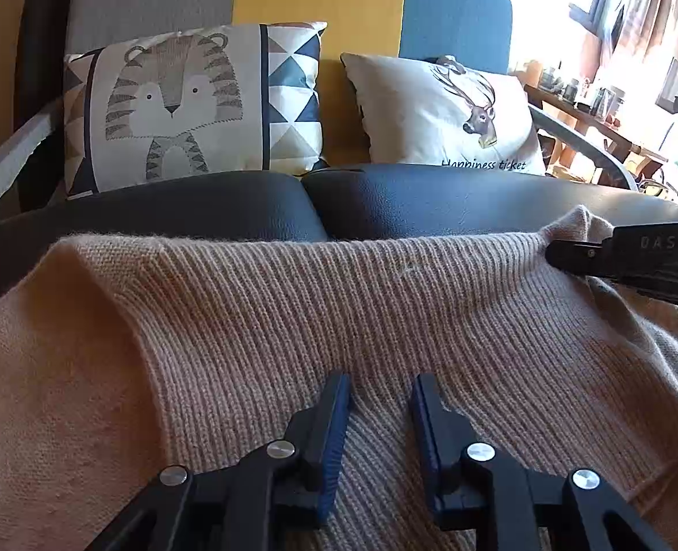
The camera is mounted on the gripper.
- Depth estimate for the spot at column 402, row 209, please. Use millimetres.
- 242 millimetres
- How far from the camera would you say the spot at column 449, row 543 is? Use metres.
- 0.075 metres
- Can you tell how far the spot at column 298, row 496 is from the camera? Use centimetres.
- 6.6 centimetres
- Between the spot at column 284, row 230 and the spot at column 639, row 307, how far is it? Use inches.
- 9.2 inches
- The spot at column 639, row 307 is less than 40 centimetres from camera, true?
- Yes
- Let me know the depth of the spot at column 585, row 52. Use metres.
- 1.062 metres
